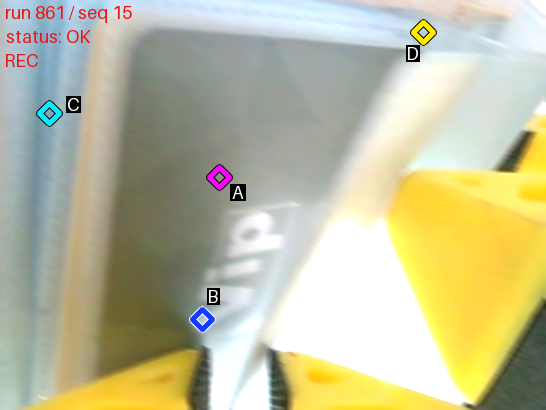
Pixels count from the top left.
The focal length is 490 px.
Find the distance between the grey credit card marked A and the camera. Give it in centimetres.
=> 8.2 centimeters
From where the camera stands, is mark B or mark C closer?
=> mark C
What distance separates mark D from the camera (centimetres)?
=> 9.6 centimeters
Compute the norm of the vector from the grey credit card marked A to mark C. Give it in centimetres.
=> 3.1 centimeters
